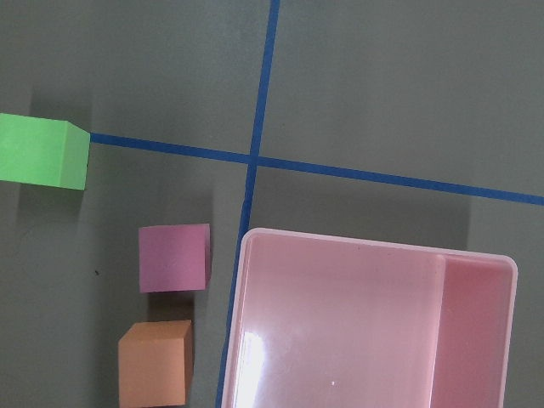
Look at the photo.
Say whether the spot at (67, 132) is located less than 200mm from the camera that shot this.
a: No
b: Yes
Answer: a
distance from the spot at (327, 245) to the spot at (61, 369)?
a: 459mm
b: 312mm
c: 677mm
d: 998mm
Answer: b
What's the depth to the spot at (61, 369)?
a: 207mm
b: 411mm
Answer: b
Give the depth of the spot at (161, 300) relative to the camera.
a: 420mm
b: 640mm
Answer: a
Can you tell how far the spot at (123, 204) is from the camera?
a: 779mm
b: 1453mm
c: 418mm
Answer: c
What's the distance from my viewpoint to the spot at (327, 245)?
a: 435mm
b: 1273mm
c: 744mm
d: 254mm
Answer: a
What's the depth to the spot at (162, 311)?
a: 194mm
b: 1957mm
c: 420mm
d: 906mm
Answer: c
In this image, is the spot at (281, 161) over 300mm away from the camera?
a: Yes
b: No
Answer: a
